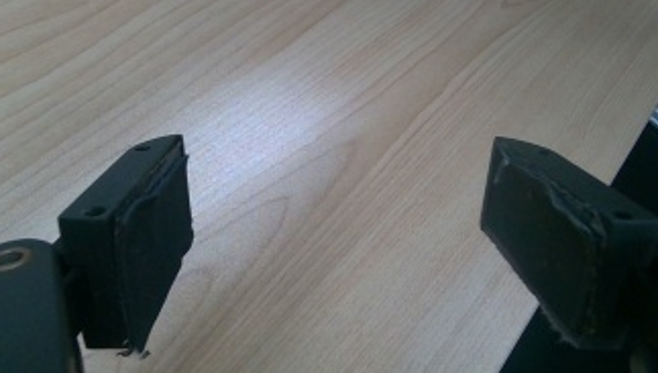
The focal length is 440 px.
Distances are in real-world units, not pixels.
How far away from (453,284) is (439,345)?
0.024m

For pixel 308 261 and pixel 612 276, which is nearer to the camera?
pixel 612 276

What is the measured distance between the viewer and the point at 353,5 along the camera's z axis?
223 mm

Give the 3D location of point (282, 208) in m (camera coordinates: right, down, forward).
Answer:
(-0.018, 0.009, 0.170)

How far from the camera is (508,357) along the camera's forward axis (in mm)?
172

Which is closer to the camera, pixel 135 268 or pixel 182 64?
pixel 135 268

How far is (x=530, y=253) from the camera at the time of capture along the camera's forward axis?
0.299 ft

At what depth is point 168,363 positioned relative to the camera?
139 millimetres

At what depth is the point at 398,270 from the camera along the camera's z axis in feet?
0.568

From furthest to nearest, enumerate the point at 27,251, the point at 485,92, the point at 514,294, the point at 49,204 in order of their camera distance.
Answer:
1. the point at 485,92
2. the point at 514,294
3. the point at 49,204
4. the point at 27,251

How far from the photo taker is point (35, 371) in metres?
0.051

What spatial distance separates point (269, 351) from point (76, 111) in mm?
114

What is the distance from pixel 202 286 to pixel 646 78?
0.273m

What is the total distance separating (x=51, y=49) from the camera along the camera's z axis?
6.68 inches

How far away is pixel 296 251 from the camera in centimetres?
16.5

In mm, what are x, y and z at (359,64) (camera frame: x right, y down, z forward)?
(14, -58, 209)

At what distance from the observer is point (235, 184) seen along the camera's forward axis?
0.553 feet

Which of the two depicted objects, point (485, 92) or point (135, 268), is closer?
point (135, 268)

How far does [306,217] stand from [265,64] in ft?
0.239

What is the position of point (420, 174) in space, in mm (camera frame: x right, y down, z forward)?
(39, -5, 194)

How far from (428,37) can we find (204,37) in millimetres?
113

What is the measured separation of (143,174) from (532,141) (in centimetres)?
19.1

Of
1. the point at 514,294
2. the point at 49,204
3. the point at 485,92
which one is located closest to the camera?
the point at 49,204
